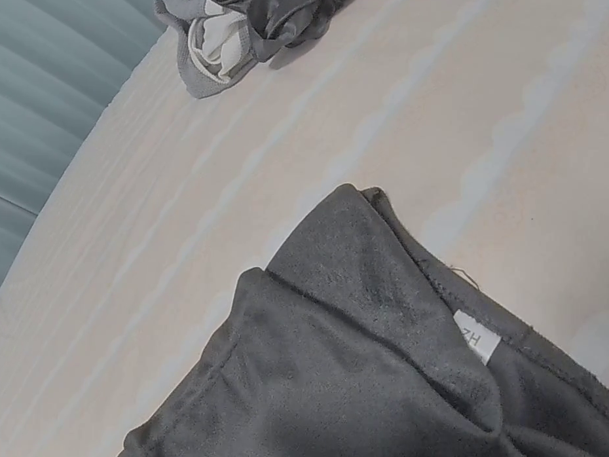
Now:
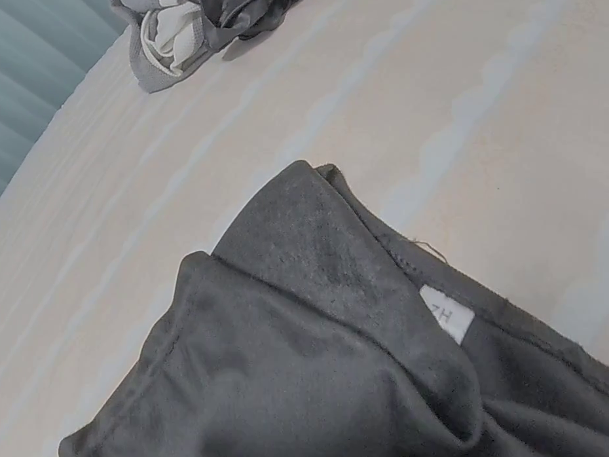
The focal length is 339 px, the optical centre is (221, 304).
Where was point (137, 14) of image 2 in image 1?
[183, 21]
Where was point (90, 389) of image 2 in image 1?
[150, 386]
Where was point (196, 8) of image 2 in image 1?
[242, 17]
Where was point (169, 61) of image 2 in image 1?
[217, 68]
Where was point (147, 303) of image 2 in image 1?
[205, 309]
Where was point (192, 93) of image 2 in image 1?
[241, 102]
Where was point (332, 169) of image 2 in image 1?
[377, 192]
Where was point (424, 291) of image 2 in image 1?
[457, 315]
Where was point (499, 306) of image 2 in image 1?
[524, 333]
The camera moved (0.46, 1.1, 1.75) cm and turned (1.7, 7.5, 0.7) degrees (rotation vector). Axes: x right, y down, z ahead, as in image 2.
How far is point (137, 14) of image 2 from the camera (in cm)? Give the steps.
Match in image 1: (183, 21)
Lens distortion: too large to triangulate
Estimated depth ≈ 30.4 cm
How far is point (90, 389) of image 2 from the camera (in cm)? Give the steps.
Match in image 1: (150, 386)
Lens distortion: too large to triangulate
Estimated depth ≈ 21.2 cm
